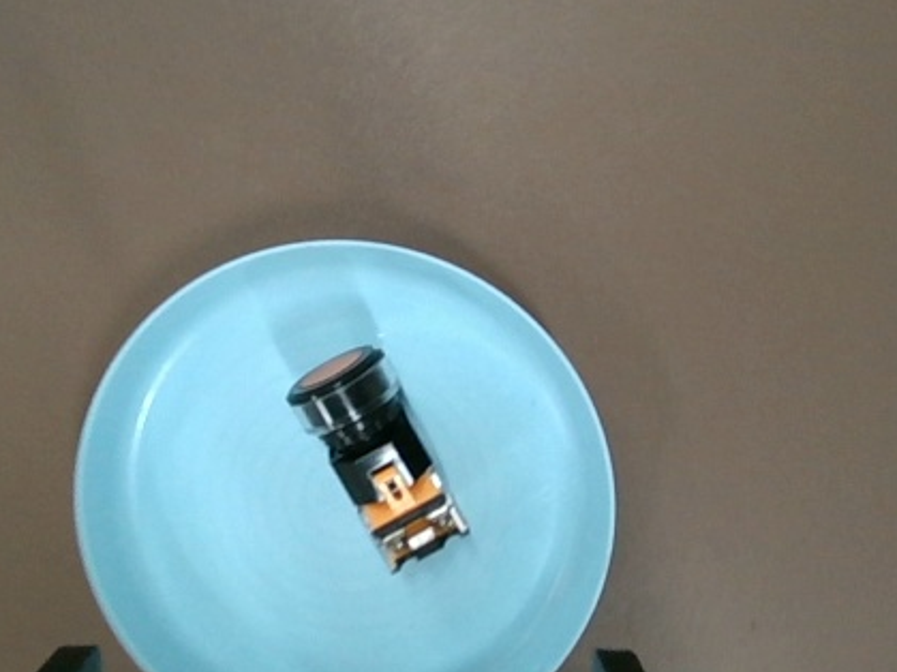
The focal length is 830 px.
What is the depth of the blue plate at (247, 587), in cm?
28.6
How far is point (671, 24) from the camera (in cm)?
27.2
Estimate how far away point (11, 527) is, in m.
0.314
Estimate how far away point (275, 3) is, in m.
0.277
